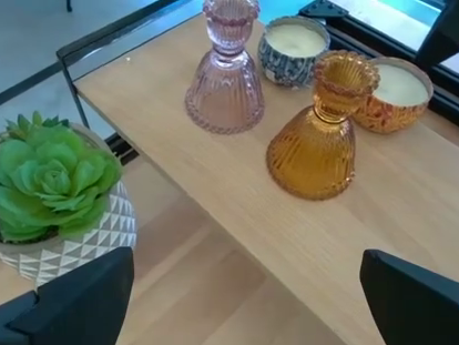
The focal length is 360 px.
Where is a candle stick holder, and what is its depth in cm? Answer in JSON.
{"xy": [312, 148], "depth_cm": 25.2}
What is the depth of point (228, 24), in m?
0.238
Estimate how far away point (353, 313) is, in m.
0.231
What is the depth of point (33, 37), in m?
1.962
